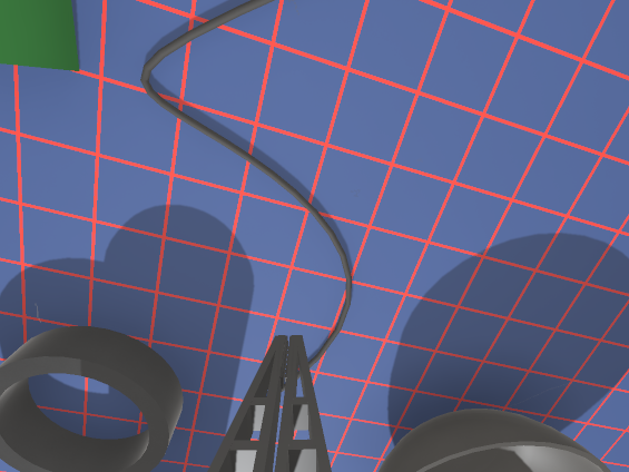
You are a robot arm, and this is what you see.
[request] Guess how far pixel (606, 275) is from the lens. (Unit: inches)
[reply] Around 7 in.
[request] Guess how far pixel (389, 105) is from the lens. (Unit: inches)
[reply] Around 6 in.
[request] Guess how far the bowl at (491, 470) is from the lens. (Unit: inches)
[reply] Around 9 in.
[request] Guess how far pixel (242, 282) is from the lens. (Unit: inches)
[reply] Around 7 in.
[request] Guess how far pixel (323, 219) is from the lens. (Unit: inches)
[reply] Around 7 in.
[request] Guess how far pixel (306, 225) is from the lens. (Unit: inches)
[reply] Around 7 in.
